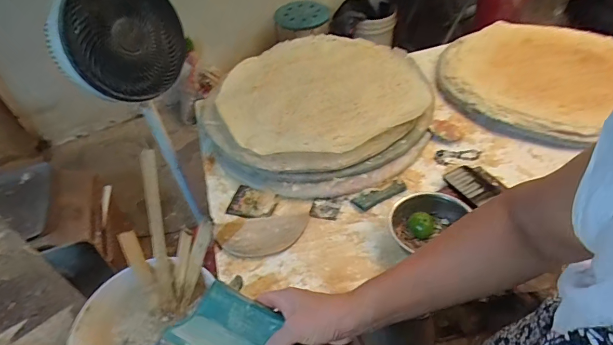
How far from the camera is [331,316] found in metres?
0.413

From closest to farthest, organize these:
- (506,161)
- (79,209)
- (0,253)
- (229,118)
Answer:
1. (0,253)
2. (506,161)
3. (229,118)
4. (79,209)

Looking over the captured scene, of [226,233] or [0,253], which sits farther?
[226,233]

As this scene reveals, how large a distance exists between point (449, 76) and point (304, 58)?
0.452m

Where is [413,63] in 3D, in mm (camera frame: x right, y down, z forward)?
(308, -314, 1136)

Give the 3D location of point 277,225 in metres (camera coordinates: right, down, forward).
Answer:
(-0.064, 0.115, 0.860)

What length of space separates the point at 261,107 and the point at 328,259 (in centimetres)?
50.4

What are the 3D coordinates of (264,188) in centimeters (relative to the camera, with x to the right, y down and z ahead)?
(-10.3, 3.9, 96.2)

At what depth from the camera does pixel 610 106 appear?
1037 mm

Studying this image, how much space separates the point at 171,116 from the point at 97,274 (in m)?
1.462

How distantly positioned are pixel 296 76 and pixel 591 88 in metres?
0.823

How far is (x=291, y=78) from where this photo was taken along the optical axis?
119.8 centimetres

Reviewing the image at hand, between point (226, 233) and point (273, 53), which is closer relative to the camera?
point (226, 233)

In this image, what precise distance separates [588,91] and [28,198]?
1.665m

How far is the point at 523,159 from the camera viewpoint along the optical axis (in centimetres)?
96.2

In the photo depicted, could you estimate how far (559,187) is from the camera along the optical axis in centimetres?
37.4

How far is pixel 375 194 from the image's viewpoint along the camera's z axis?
89.3 cm

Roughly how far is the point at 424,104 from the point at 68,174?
3.825ft

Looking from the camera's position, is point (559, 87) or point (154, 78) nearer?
point (154, 78)

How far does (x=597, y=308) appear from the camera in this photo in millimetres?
227

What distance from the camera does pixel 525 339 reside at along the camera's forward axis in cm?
50.1

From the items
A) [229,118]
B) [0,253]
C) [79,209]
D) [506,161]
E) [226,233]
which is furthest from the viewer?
[79,209]

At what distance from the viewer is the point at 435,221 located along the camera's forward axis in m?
0.832
